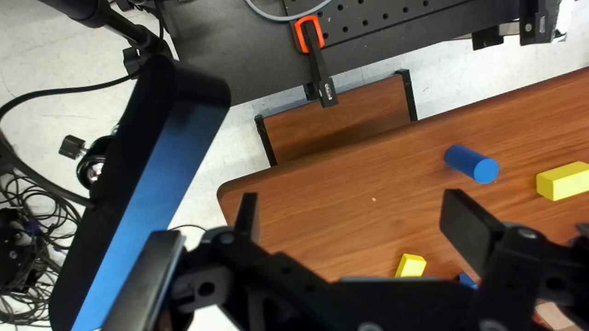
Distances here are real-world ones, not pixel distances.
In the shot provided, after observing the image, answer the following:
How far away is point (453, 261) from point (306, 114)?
29.98 inches

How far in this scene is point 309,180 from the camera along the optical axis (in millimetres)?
434

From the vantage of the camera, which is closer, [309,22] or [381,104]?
[309,22]

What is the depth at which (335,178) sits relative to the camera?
440 millimetres

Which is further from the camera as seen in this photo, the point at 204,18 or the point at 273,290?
the point at 204,18

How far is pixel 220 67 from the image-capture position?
42.3 centimetres

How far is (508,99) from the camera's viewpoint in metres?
0.44

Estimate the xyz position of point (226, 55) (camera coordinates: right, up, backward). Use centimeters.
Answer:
(-8.5, 13.8, -41.9)

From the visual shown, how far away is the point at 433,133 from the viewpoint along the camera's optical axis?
17.28 inches

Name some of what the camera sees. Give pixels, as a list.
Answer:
- big dark housing (156, 174)

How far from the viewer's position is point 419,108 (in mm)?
1279

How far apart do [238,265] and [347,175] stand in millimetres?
355

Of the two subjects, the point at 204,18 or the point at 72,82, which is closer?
the point at 204,18

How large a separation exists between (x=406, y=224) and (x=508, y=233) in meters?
0.38

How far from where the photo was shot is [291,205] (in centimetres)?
44.0

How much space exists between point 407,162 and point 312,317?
405 millimetres

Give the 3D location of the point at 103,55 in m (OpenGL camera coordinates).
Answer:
(-0.590, 0.343, -1.044)

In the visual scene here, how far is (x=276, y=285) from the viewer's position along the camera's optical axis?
0.276ft
